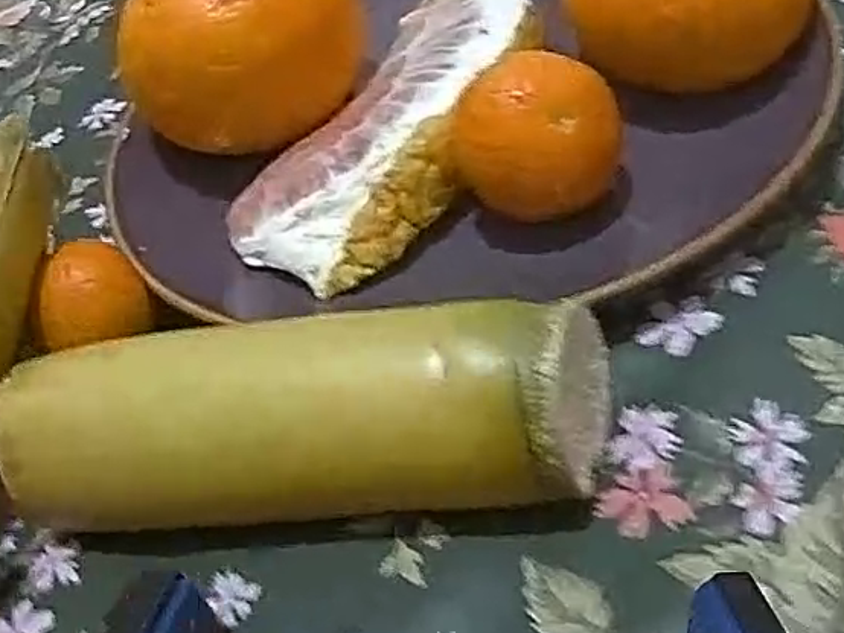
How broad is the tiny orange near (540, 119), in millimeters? 35
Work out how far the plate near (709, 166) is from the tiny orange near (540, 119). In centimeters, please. 4.5
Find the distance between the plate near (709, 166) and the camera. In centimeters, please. 20.3
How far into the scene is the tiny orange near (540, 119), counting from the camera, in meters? 0.184
